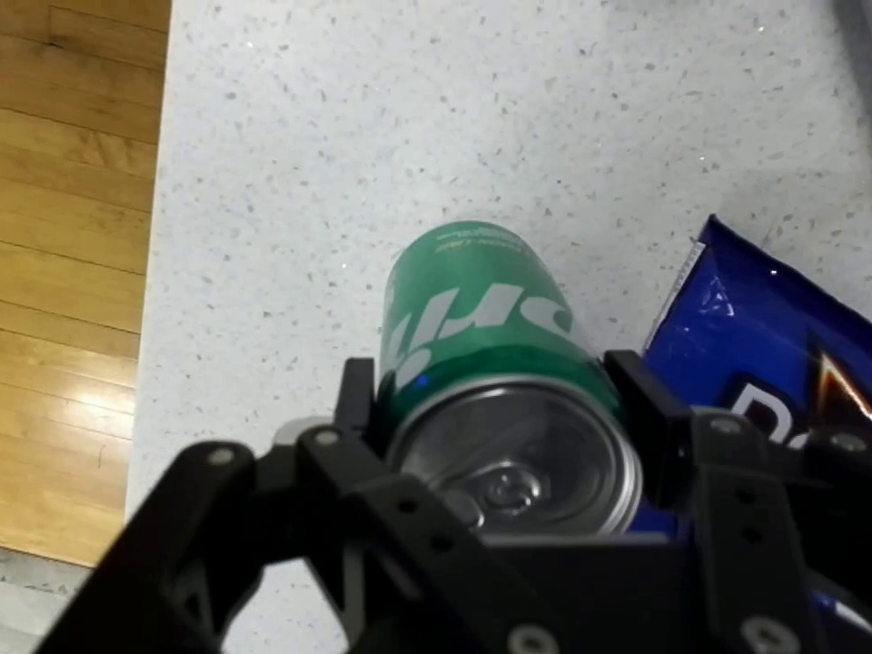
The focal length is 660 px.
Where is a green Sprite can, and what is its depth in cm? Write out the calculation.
Pixel: (496, 393)
Edges: (381, 378), (607, 378)
Apparent size = 607 - 381 = 226 px
Real size ~ 4.9 cm
Depth = focal length * real size / apparent size = 660 * 4.9 / 226 = 14.3 cm
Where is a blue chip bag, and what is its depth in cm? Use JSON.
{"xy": [763, 351], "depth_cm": 20.4}
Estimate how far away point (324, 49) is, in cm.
21.5
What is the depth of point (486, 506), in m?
0.144
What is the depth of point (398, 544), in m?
0.085
